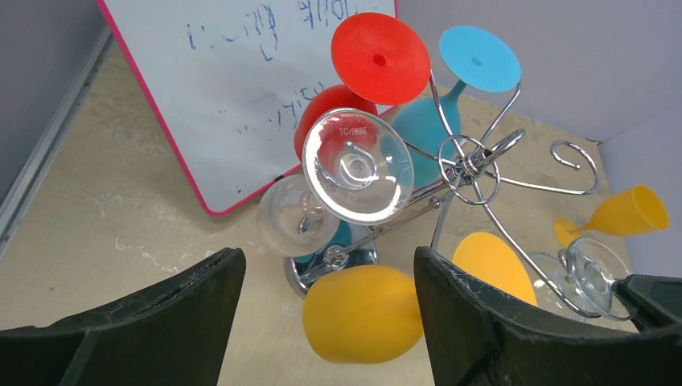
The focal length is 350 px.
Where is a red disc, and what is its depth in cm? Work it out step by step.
Position in the image: (380, 54)
Opposite edges: (343, 21), (416, 95)
Apparent span = sqrt((416 - 343)^2 + (95 - 21)^2) = 104 px
Actual span: about 7.4 cm
Depth = focal length * actual span / apparent span = 350 * 7.4 / 104 = 24.9 cm
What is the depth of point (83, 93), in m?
0.500
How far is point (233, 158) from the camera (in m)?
0.450
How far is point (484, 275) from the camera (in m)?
0.194
